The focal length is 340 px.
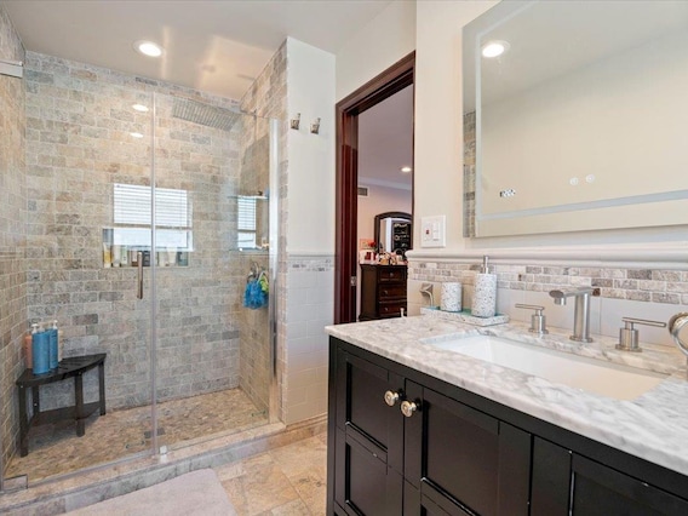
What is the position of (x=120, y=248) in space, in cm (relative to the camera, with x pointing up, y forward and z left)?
(7, 243, 163)

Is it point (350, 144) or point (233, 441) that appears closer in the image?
point (233, 441)

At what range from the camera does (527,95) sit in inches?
49.0

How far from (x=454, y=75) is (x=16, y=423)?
2885mm

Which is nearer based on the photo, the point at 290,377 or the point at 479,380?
the point at 479,380

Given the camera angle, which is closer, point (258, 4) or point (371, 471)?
point (371, 471)

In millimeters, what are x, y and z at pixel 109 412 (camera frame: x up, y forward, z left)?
(-1105, 2388, 1680)

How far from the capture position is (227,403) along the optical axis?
2.52 meters

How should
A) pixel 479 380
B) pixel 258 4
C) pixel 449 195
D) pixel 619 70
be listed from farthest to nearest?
pixel 258 4, pixel 449 195, pixel 619 70, pixel 479 380

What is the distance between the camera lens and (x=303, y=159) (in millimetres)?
2236

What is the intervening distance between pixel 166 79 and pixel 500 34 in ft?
8.25

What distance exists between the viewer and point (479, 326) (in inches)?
46.2

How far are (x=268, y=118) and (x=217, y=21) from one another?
0.59 m

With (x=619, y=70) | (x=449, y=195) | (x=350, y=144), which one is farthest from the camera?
(x=350, y=144)

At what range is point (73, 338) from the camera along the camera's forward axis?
234 cm

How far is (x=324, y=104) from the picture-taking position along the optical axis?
234 cm

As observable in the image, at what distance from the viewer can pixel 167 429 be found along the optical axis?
214 centimetres

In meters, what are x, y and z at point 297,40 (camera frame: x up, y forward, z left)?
(1.42, 2.19, 0.30)

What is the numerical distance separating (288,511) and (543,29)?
2211mm

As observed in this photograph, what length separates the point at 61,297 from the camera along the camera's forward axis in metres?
2.30

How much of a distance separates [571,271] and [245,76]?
8.55 ft

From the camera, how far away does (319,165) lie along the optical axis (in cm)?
230

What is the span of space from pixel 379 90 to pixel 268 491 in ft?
7.52
